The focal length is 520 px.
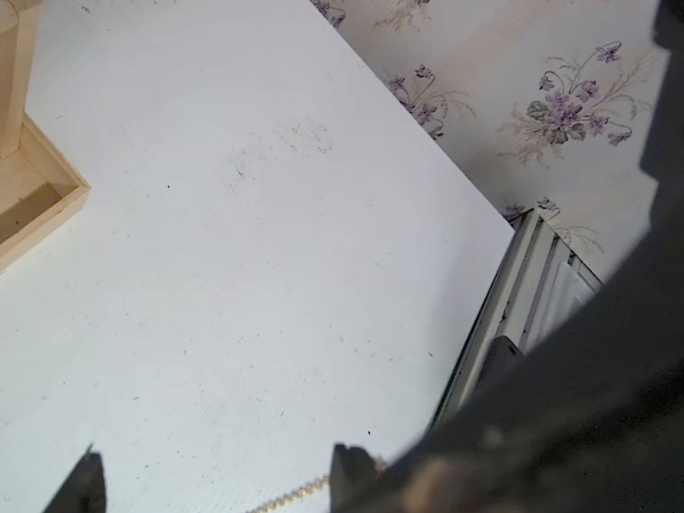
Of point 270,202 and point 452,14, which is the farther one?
point 452,14

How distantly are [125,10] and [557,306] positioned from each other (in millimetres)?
596

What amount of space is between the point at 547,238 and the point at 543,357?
74.8cm

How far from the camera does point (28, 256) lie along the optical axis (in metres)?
0.339

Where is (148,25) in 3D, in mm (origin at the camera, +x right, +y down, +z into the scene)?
(-196, -220, 476)

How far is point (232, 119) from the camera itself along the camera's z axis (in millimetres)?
501

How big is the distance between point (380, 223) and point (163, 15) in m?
0.311

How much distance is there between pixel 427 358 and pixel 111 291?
0.315 meters

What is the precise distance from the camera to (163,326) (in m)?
0.388

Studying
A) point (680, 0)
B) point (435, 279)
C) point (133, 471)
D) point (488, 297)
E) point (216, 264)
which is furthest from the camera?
point (488, 297)

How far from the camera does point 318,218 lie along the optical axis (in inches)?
20.70

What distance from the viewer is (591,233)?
2.513 feet

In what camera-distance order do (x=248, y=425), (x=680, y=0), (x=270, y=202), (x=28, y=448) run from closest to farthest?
(x=680, y=0) → (x=28, y=448) → (x=248, y=425) → (x=270, y=202)

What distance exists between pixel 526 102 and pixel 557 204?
0.142m

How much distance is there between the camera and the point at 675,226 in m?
0.056

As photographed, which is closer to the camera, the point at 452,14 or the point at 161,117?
the point at 161,117

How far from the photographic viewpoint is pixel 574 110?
680 millimetres

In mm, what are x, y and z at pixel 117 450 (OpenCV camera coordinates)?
(-152, 121, 342)

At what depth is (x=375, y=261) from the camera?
55.4 cm

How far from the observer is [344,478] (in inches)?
4.33

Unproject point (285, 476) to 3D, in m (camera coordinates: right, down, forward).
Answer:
(-0.047, 0.152, 0.415)

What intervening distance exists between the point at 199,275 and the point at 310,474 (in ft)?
0.549

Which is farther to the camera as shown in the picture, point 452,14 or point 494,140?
point 494,140
